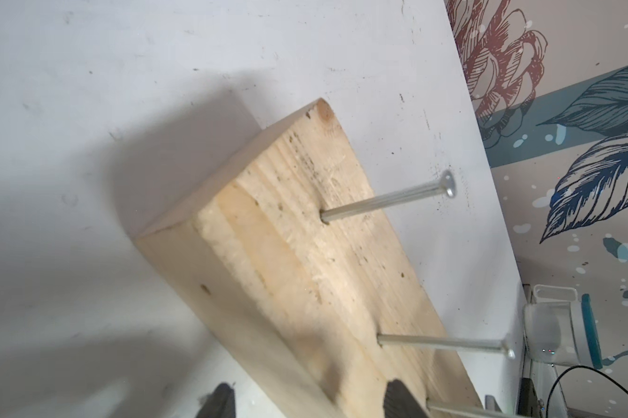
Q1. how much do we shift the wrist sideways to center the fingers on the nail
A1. right by 7.6 centimetres

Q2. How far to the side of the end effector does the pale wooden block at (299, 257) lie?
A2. left by 0.3 centimetres

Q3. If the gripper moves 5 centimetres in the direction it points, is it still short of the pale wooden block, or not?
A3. nope

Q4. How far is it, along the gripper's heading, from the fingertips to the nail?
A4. ~1.9 centimetres

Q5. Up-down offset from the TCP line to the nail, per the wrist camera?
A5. down by 3.9 centimetres

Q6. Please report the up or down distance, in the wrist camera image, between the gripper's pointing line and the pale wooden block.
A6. up by 3.1 centimetres

